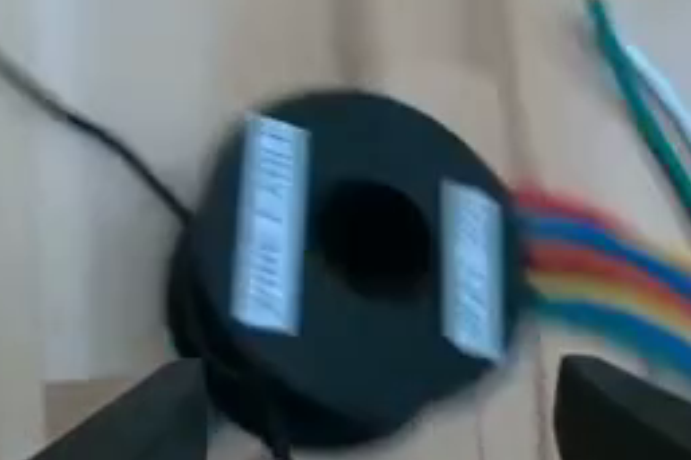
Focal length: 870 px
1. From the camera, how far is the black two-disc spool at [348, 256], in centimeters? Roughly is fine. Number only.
17
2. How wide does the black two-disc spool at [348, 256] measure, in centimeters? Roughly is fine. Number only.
6
